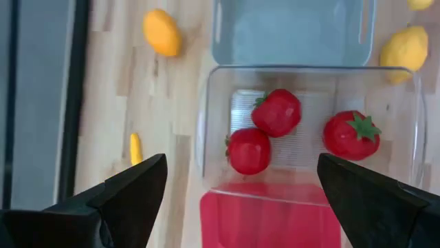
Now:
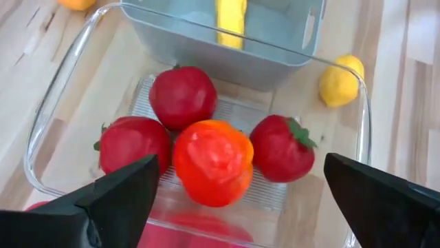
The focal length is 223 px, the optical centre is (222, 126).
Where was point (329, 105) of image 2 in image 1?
[393, 82]
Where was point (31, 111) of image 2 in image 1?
[169, 134]
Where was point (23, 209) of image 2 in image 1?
[186, 192]
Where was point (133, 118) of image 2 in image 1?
[243, 131]
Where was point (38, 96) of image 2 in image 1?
[169, 123]
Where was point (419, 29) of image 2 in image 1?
out of view
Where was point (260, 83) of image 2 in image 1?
[325, 78]
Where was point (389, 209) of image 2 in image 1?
on the gripper
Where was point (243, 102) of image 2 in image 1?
[312, 94]
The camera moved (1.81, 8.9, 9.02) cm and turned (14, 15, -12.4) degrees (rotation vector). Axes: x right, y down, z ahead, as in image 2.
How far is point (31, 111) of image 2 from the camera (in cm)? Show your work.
In image 1: (169, 134)
Lens distortion: small
Corrected for the turn = (169, 134) rotated by (-14, -15, 12.4) degrees = (92, 173)
Disparity in y = 173 - 111 = 62 px
Pixels from centre = 173 - 126 = 47 px
Depth = (focal length * move down - pixels from centre * move ahead) / disparity = (223 * 8.9 - 47 * 9.02) / 62 = (1984.7 - 423.94) / 62 = 1560.76 / 62 = 25.2 cm
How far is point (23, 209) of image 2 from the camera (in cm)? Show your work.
In image 1: (186, 192)
Lens distortion: small
Corrected for the turn = (186, 192) rotated by (-14, -15, 12.4) degrees = (90, 248)
Disparity in x = 90 - 23 = 67 px
Pixels from centre = 90 - 222 = -132 px
Depth = (focal length * move right - pixels from centre * move ahead) / disparity = (223 * 1.81 - (-132) * 9.02) / 67 = (403.63 - (-1190.64)) / 67 = 1594.27 / 67 = 23.8 cm
